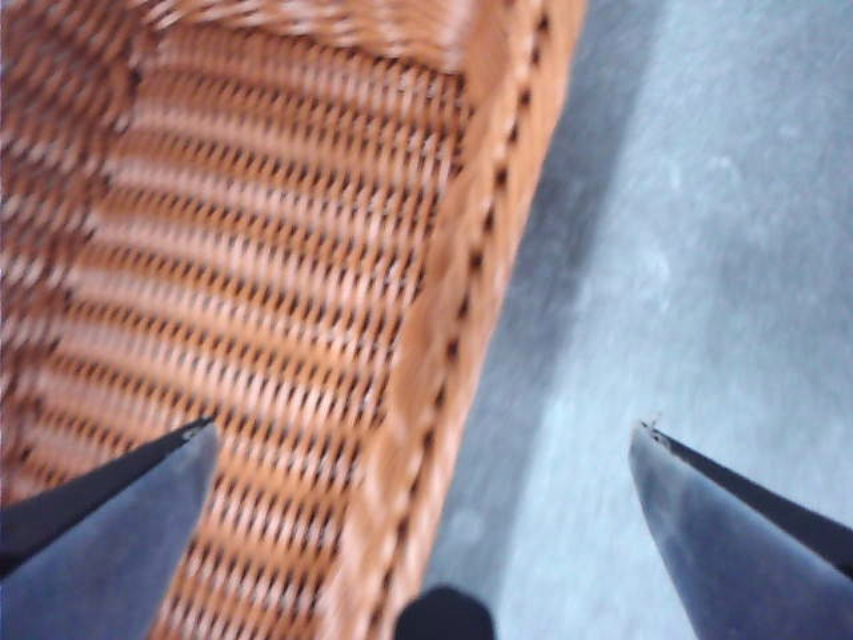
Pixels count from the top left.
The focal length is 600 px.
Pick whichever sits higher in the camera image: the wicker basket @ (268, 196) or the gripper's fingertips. the wicker basket @ (268, 196)
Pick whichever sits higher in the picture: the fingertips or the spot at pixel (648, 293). the spot at pixel (648, 293)
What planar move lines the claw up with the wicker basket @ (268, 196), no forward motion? 5.7 cm to the left; 3.7 cm up
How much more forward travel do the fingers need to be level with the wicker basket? 9.0 cm
